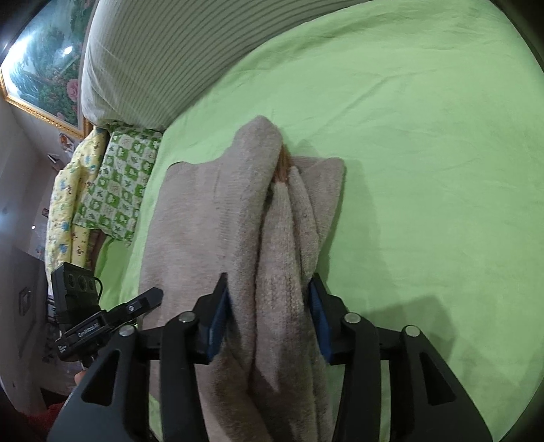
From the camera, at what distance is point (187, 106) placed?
0.366 metres

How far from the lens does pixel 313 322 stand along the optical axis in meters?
0.089

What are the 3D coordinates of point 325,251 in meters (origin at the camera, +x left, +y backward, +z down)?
(-0.036, -0.139, 0.019)

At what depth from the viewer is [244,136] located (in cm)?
13.2

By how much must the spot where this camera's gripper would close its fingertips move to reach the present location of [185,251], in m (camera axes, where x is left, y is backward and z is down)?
(0.082, -0.054, -0.010)

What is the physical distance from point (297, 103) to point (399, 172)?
123 millimetres

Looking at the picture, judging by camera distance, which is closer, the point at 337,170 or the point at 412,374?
the point at 412,374

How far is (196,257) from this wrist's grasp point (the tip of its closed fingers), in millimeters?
81

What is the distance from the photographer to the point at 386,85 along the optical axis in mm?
124

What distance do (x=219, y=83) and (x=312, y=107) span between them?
218 mm

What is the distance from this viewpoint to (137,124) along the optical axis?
0.436 metres

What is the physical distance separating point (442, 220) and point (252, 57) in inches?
11.87

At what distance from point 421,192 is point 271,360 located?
123 millimetres

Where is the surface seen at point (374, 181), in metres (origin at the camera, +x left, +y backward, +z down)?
(-0.066, -0.123, -0.027)

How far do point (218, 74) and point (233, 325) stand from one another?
1.202 ft

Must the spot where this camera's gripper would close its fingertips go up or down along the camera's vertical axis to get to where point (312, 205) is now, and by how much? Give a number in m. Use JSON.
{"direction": "up", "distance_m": 0.047}

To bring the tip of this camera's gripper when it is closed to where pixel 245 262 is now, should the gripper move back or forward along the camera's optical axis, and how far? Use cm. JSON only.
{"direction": "back", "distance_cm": 2.6}

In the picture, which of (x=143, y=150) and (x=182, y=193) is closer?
(x=182, y=193)

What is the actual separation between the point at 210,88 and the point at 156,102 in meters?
0.147

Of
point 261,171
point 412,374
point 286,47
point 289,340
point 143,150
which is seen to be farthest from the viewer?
point 143,150

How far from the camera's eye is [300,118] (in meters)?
0.175

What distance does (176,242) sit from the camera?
0.639 ft

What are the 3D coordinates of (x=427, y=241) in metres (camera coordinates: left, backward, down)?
(-0.088, -0.094, 0.011)

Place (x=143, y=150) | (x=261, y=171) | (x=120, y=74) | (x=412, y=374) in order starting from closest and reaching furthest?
(x=412, y=374), (x=261, y=171), (x=120, y=74), (x=143, y=150)

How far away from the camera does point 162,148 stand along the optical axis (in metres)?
0.428

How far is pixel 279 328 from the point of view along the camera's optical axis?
89mm

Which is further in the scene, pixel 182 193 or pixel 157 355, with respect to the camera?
pixel 182 193
